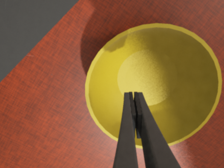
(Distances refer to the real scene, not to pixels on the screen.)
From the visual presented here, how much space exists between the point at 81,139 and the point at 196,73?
147 mm

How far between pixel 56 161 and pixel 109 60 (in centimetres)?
15.0

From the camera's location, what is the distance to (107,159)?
0.802 feet

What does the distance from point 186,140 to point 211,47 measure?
4.40 inches

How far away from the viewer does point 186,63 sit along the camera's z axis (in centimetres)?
18.4

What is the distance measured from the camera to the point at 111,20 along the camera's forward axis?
18.3 cm

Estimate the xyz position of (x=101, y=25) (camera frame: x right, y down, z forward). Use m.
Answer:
(-0.010, -0.055, 0.185)

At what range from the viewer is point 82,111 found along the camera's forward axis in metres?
0.22

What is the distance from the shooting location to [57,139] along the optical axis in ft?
0.77

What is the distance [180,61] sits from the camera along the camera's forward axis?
187mm

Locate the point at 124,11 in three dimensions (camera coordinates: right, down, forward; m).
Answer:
(0.012, -0.067, 0.180)

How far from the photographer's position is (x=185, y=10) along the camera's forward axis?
0.18 meters

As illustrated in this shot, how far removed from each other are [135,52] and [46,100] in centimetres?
10.9

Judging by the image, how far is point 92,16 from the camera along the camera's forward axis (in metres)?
0.18

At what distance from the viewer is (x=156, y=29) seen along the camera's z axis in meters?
0.15

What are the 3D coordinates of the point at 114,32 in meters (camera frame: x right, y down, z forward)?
(0.003, -0.050, 0.187)

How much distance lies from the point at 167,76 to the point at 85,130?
0.11 meters
